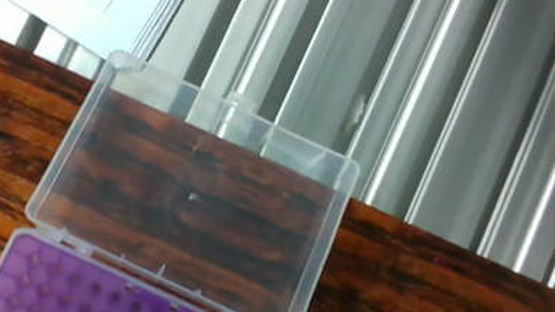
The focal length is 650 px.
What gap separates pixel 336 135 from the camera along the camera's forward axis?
328mm

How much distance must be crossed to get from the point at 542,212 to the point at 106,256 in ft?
0.702

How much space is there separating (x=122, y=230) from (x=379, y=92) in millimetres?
143

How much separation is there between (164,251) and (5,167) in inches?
3.35

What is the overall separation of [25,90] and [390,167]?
181mm

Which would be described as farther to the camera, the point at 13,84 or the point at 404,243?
the point at 404,243

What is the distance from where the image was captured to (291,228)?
0.317m

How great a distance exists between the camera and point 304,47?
328 millimetres

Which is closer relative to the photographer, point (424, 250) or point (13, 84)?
point (13, 84)

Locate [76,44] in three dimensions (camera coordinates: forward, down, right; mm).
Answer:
(308, -54, -97)

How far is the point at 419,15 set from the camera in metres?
0.339

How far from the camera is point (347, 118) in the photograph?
0.329 metres

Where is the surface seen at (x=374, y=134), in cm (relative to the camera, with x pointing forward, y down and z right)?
(33.1, -1.1, 4.7)

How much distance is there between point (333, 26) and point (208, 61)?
65 millimetres

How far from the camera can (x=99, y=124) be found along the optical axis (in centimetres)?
30.5

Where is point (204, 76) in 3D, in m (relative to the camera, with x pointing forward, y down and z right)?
(0.318, -0.039, -0.036)

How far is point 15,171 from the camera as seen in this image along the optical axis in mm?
299

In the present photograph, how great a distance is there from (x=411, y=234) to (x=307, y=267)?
5.4 cm

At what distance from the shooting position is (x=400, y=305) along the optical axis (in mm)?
324

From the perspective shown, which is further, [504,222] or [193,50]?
[504,222]

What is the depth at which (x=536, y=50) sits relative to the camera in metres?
0.348
